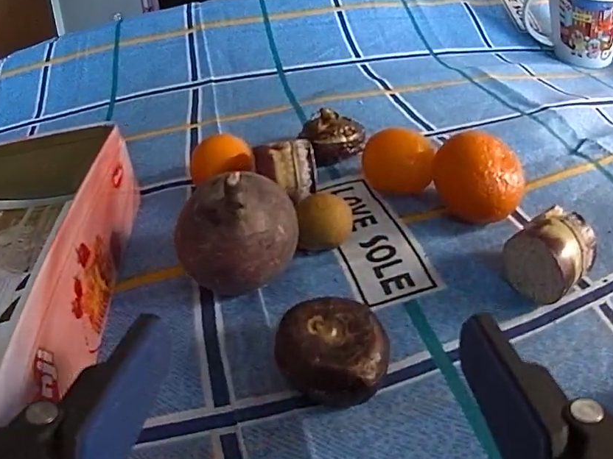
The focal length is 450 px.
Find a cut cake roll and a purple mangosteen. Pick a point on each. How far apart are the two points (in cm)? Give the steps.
Cut cake roll: pixel (546, 254), depth ≈ 15.3 cm
Purple mangosteen: pixel (236, 232), depth ≈ 16.1 cm
Difference in the image plane ≈ 11.6 cm
Depth difference = 16.1 − 15.3 = 0.8 cm
Distance = √(difference in the image plane² + depth difference²) = √(11.6² + 0.8²) = 11.6 cm
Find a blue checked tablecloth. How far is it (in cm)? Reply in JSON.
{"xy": [474, 67], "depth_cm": 38.9}
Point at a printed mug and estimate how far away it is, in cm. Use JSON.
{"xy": [585, 17], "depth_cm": 38.3}
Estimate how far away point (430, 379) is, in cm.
14.3
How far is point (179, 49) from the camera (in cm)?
40.9
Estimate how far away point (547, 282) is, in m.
0.157
